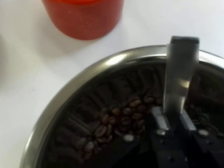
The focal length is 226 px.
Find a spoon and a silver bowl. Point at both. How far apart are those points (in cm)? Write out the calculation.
Spoon: pixel (177, 85), depth ~ 14.2 cm
Silver bowl: pixel (114, 60), depth ~ 17.5 cm
Gap across the image ~ 4.7 cm
Depth gap = 17.5 - 14.2 = 3.3 cm
Straight-line distance = sqrt(gap across the image**2 + depth gap**2) = sqrt(4.7**2 + 3.3**2) = 5.7 cm
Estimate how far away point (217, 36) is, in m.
0.256
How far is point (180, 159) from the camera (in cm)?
9.8
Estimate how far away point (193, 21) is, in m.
0.258
